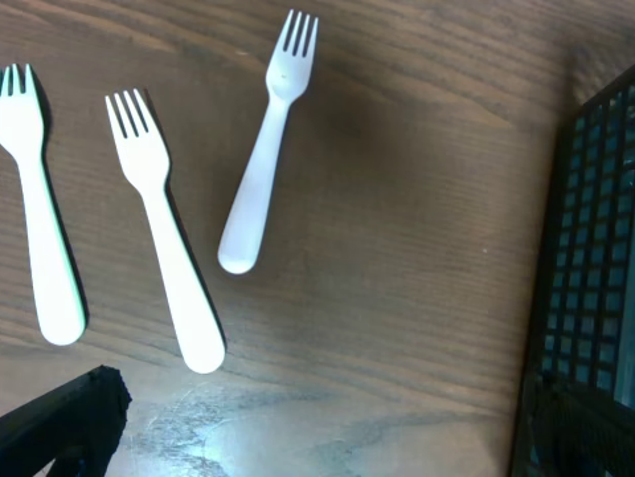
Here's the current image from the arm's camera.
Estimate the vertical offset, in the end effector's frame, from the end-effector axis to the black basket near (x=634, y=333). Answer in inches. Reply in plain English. The up/down offset of the black basket near (x=634, y=333) from the tool axis, in the gripper's own frame, is 1.8 inches down.
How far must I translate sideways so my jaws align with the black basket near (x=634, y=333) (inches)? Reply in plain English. To be in line with the black basket near (x=634, y=333), the fingertips should slide 5.4 inches to the right.
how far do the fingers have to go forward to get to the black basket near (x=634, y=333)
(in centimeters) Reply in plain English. Along the gripper's pointing direction, the black basket near (x=634, y=333) lies ahead of the fingertips by 7.9 centimeters.
